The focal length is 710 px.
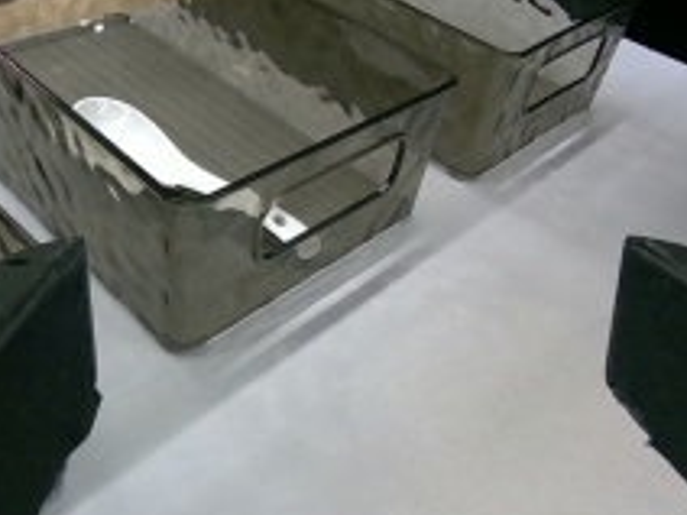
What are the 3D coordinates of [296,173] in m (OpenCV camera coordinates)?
(-0.017, -0.030, 0.247)

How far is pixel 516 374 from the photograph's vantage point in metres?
0.290

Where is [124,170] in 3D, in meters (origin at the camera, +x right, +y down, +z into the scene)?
(-0.072, -0.029, 0.227)

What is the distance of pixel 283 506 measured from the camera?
23.0 cm

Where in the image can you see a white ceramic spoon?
[137, 147]

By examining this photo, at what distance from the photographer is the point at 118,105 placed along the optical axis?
33.7 cm

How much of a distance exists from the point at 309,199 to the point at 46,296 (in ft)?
0.878

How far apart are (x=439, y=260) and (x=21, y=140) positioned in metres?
0.191

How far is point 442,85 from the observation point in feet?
0.970

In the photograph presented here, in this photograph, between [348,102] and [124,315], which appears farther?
[348,102]

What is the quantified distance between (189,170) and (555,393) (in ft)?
0.619

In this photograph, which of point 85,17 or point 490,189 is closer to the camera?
point 490,189

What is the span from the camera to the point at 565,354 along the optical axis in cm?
30.3

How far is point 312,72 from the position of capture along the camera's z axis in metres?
0.366

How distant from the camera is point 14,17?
1.329ft

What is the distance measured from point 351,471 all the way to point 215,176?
0.521 ft

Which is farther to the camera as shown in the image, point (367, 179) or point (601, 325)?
point (367, 179)

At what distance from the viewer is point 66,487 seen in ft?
0.726
